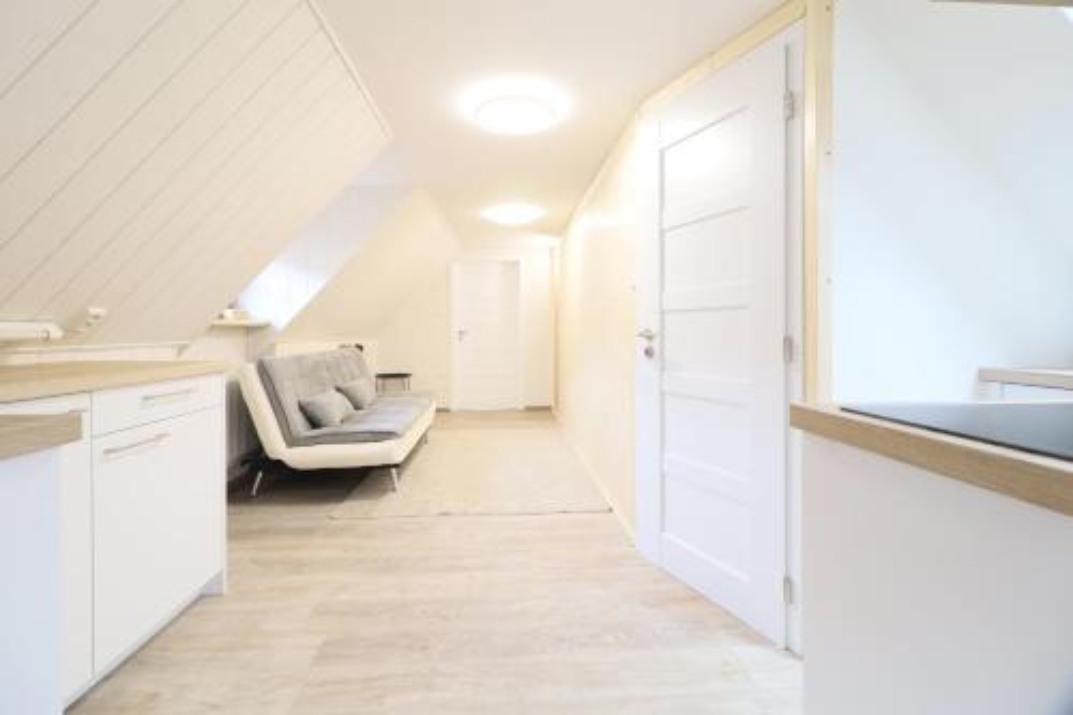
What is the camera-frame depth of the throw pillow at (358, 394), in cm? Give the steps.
Edge pixels: (343, 381), (366, 407)
True size across the view ≈ 29.0 cm
Size in the image = sqrt((366 - 343)^2 + (407 - 381)^2) = 35 px
Focal length ≈ 520 px
Distance = focal length * true size / size in the image = 520 * 29.0 / 35 = 430.9 cm
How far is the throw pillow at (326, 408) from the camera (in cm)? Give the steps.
Edge pixels: (305, 416), (349, 401)
True size across the view ≈ 31.2 cm
Size in the image = sqrt((349 - 305)^2 + (416 - 401)^2) = 46 px
Distance = focal length * true size / size in the image = 520 * 31.2 / 46 = 352.7 cm
